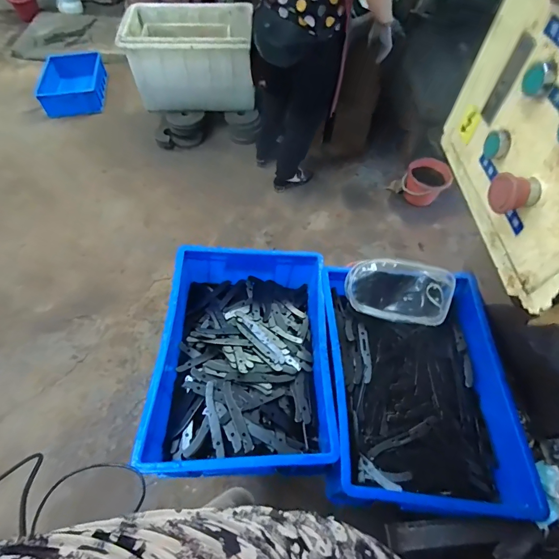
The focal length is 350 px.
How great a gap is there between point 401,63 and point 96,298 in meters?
1.87

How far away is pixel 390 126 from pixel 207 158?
1.04m

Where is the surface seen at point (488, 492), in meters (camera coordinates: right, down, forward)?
(0.345, 0.351, 0.582)

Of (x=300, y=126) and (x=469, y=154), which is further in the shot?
(x=300, y=126)

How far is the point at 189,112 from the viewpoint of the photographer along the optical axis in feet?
6.44

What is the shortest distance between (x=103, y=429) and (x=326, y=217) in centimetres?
133.2

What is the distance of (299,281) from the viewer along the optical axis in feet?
2.59

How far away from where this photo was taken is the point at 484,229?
0.41m

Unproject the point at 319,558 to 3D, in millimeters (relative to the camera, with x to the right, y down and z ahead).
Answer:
(27, 191, 242)

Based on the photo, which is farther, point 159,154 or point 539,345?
point 159,154

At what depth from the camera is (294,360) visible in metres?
0.66

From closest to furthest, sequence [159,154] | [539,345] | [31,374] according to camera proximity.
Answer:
[539,345], [31,374], [159,154]

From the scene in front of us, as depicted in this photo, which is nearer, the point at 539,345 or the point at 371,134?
the point at 539,345

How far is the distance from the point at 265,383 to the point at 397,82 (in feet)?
6.13

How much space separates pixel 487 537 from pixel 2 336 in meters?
1.65

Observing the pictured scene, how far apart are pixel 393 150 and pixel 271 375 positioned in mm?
1820

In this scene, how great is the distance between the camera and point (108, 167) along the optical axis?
1.92m

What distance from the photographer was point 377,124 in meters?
2.00

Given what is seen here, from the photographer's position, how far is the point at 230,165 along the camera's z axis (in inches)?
75.09

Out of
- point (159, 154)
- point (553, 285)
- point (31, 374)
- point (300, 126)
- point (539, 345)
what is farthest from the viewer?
point (159, 154)

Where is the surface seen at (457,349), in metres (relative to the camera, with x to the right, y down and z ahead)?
(0.344, 0.136, 0.682)

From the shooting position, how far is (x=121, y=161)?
194.9 cm

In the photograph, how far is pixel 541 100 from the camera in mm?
321
